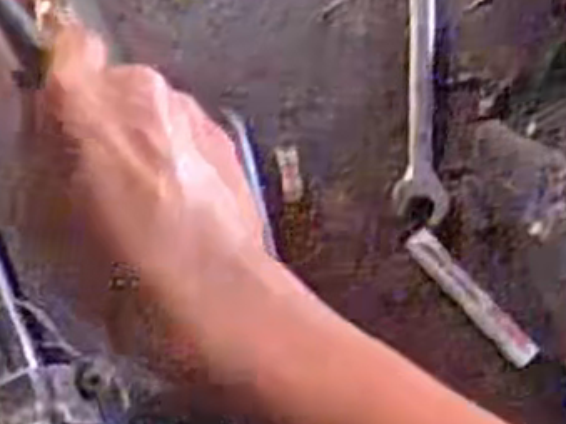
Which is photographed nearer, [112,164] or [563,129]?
[112,164]

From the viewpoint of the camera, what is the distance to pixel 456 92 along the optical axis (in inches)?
28.01

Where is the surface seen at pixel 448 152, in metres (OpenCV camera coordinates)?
(0.101, -0.036, 0.703)

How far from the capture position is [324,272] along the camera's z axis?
0.706 metres

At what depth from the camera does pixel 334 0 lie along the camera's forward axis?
29.00 inches

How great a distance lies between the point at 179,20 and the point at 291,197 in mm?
136

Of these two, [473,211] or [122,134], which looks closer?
[122,134]

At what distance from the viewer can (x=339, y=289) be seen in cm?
70.4

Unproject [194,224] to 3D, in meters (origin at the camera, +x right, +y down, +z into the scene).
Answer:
(-0.029, 0.004, 0.386)

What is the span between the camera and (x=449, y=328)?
0.685m

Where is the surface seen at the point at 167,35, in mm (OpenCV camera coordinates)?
(-73, -112, 736)

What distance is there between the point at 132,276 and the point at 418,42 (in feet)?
1.249

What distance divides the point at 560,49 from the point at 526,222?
0.110 meters

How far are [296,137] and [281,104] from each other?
0.94 inches

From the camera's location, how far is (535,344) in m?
0.661

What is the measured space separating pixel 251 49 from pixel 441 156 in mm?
139

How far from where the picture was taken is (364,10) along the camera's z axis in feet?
2.404

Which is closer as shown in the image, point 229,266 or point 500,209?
point 229,266

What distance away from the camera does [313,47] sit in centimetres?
73.1

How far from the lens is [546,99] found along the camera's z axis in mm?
688

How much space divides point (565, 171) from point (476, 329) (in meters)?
0.106
